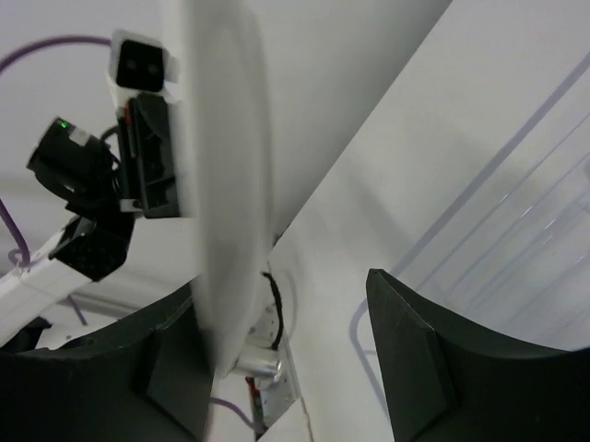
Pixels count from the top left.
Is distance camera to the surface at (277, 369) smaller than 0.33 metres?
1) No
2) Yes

1

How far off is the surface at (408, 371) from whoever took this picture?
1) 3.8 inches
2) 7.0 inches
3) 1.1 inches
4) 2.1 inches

1

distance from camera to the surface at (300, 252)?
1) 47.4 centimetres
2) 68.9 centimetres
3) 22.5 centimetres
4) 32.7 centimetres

2

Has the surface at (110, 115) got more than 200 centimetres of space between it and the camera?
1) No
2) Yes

1

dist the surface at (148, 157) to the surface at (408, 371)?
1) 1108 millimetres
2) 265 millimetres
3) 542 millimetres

2

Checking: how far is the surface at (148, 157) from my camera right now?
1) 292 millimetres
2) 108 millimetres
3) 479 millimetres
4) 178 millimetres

1

